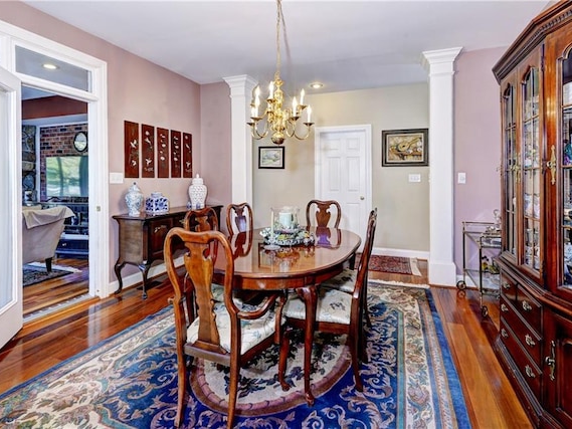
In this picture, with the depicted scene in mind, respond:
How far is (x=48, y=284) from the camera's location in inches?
150

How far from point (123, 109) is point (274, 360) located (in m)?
3.03

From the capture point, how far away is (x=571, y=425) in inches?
55.4

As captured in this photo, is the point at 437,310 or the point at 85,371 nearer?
the point at 85,371

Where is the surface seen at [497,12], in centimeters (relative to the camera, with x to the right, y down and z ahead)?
(177, -170, 290)

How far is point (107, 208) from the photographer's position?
3473 mm

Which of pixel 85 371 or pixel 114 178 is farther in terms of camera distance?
pixel 114 178

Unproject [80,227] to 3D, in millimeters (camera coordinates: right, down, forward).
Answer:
(-3474, 221, 5776)

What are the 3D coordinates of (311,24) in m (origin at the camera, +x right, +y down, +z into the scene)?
(0.23, -1.71, 3.09)

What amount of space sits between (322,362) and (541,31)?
2.11 metres

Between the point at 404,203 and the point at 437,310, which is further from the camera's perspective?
the point at 404,203

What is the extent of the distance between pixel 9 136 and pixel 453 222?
4142 millimetres

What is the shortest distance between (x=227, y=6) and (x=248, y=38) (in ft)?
2.07

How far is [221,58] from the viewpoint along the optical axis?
12.8 ft

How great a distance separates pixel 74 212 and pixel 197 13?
4735 mm

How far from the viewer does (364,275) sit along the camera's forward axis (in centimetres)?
201

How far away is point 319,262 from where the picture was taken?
6.12ft

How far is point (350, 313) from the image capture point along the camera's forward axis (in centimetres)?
190

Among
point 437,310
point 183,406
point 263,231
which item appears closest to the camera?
point 183,406

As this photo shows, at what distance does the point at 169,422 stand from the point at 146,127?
326 centimetres

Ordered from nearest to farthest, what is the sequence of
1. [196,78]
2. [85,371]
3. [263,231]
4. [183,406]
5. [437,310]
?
[183,406], [85,371], [263,231], [437,310], [196,78]

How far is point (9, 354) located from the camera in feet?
7.49

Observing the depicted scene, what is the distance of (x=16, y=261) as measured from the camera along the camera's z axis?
256 centimetres
